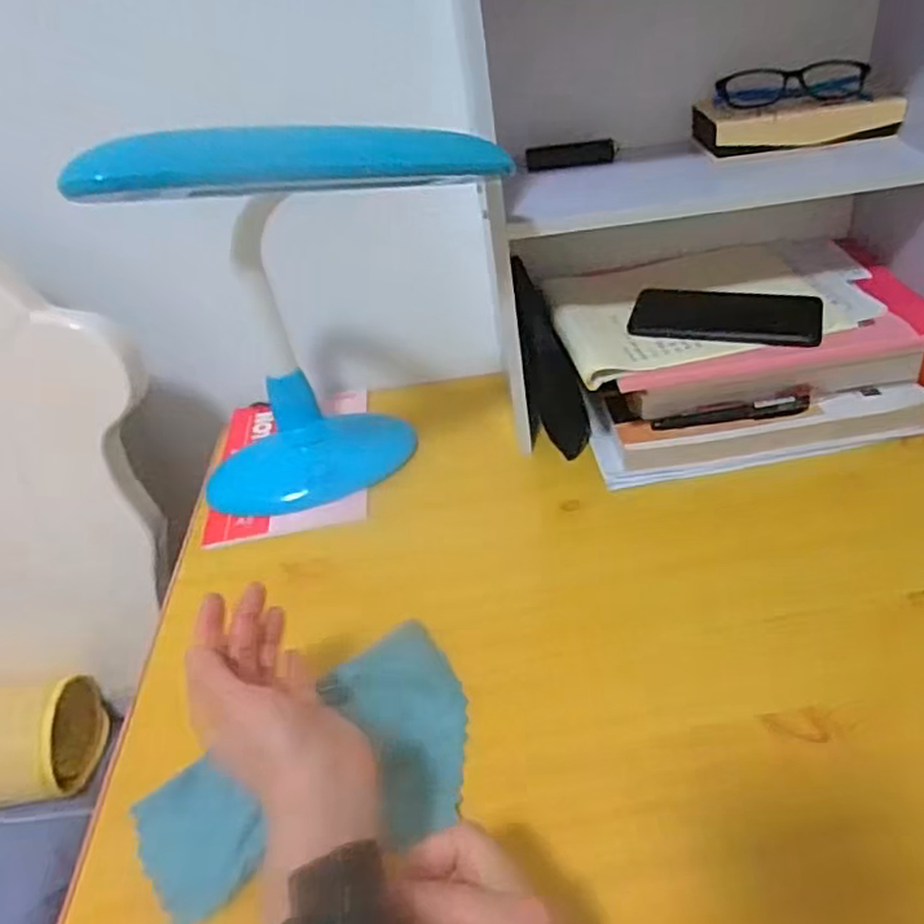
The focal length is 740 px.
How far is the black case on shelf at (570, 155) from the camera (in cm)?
66.7
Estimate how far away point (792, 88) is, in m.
0.633
